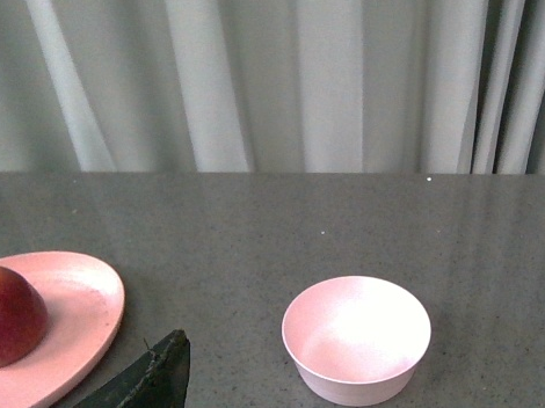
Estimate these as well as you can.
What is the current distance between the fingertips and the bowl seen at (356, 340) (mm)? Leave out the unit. 330
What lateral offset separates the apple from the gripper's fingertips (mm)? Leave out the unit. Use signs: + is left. 283
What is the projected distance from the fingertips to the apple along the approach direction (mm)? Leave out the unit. 213
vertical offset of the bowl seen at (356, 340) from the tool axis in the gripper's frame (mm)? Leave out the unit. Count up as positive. -222
